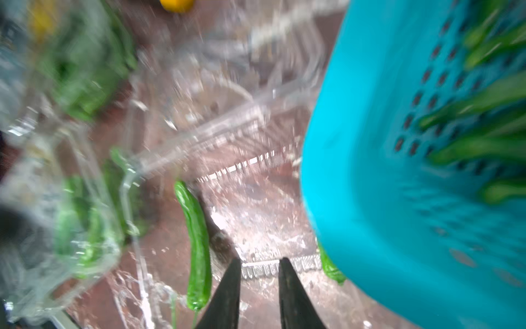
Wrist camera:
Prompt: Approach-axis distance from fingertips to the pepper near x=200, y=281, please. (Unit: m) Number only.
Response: 0.035

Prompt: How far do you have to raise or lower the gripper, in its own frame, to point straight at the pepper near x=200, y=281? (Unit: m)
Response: down 0.067

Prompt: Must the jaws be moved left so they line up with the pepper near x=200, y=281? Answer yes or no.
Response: Yes.

